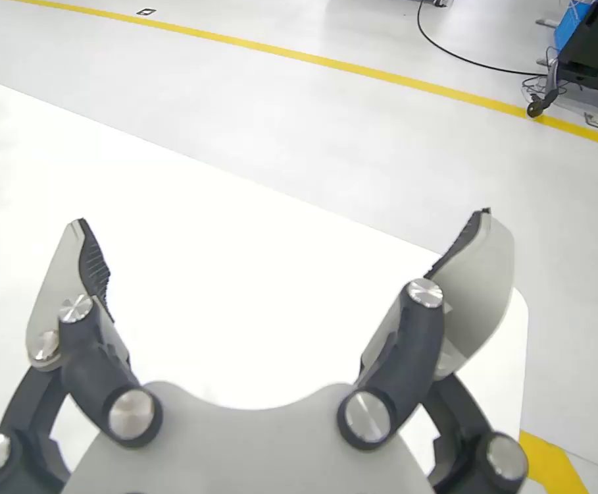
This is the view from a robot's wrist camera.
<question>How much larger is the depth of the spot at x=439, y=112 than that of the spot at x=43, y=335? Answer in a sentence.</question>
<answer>My estimate is 1.42 m.</answer>
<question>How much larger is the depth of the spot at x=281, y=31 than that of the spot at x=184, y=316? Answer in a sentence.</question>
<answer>My estimate is 1.49 m.</answer>
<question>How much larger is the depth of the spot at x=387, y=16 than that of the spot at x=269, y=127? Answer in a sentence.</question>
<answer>My estimate is 0.69 m.</answer>
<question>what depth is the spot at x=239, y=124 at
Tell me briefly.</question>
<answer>Maybe 1.34 m.</answer>
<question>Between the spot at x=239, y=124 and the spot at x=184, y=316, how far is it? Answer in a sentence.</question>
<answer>That's roughly 1.20 m.</answer>
